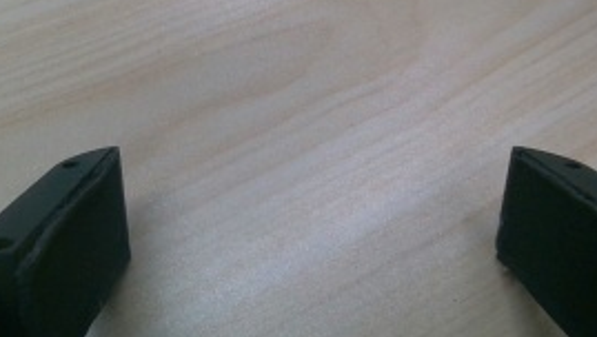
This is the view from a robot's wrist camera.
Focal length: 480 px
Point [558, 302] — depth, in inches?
That's 3.1 in.
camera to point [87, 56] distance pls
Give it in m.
It's roughly 0.123 m from the lens.
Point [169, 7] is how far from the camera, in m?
The depth is 0.132 m.
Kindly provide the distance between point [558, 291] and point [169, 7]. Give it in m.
Straight line: 0.114 m.
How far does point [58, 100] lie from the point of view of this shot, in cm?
11.7 cm.
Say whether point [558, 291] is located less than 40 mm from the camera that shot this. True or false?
false
